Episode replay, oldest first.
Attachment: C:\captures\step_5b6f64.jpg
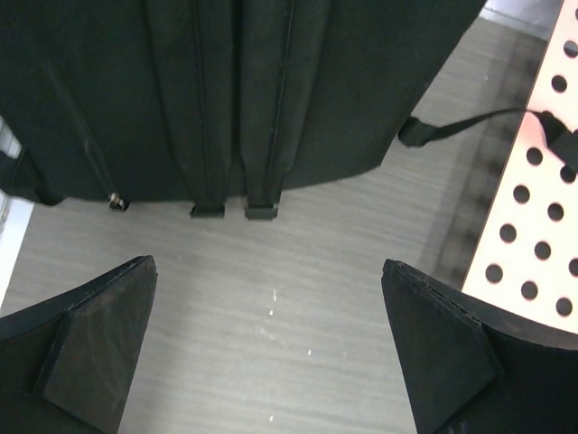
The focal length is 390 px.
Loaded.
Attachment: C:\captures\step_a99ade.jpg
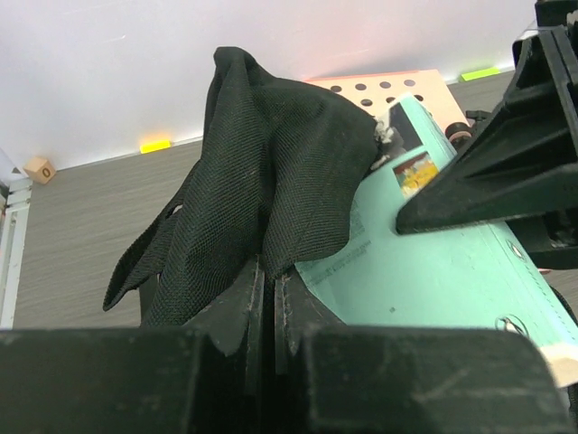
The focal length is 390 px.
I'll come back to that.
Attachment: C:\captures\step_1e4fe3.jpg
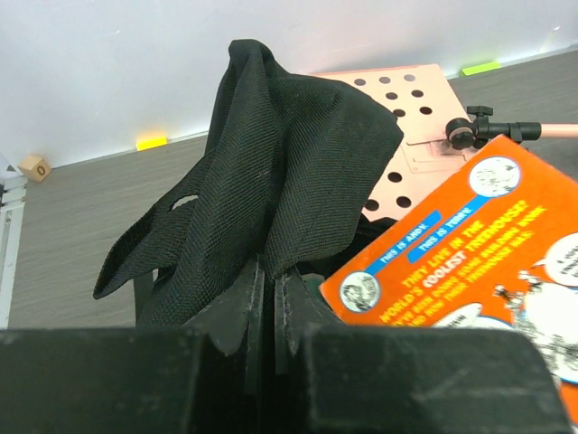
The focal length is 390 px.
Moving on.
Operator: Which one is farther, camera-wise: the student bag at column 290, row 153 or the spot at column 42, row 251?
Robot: the spot at column 42, row 251
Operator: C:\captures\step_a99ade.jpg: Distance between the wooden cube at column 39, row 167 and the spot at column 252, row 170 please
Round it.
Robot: around 0.62 m
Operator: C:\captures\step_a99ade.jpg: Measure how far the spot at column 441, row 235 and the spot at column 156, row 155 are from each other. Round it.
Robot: around 0.57 m
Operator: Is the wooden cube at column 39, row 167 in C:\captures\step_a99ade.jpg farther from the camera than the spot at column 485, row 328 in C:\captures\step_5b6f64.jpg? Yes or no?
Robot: yes
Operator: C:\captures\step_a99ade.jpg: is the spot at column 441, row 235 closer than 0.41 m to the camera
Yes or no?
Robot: yes
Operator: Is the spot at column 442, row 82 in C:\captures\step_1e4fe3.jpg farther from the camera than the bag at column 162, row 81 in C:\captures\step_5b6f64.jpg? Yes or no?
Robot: yes
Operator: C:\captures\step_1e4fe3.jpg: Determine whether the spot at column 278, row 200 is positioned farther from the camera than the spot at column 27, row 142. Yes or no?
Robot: no
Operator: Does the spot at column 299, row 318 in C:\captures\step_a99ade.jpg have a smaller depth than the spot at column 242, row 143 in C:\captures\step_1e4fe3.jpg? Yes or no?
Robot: yes
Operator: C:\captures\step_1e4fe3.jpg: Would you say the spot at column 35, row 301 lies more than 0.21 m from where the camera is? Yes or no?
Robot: yes
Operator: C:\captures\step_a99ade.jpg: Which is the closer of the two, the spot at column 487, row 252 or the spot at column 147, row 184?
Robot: the spot at column 487, row 252
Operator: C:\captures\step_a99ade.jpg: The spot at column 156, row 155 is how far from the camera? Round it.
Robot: around 0.66 m
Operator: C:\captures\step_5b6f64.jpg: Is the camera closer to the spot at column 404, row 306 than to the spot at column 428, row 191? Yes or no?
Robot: yes
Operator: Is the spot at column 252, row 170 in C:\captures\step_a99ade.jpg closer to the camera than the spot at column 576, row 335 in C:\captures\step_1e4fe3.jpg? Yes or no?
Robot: yes
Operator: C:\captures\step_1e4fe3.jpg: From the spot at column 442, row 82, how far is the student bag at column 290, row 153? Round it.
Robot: around 0.61 m
